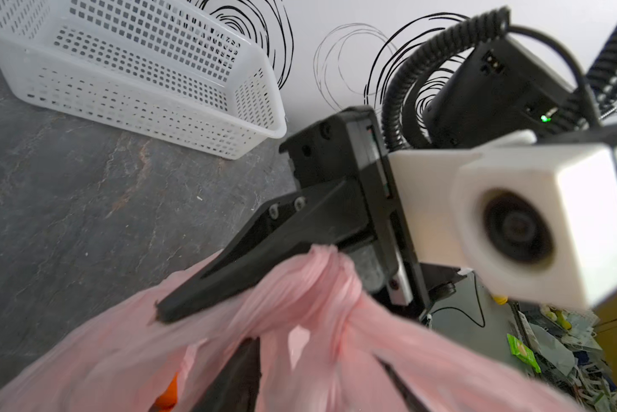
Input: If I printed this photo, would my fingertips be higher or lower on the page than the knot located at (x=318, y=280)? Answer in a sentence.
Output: In the photo, the fingertips appear lower than the knot located at (x=318, y=280).
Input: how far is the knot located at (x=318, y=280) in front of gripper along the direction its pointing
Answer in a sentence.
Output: Depth-wise, along the approach, the knot located at (x=318, y=280) lies in front of the fingers by 1 centimeter.
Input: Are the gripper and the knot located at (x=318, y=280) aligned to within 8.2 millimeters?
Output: no
